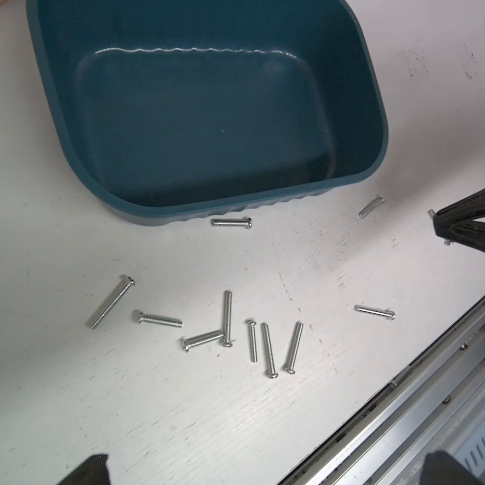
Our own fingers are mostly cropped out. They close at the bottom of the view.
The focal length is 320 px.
Distance of the screw at pixel (x=268, y=345) from the gripper fingertips (cm)? Use a full sentence.
Right now, the screw at pixel (x=268, y=345) is 18.2 cm from the gripper tips.
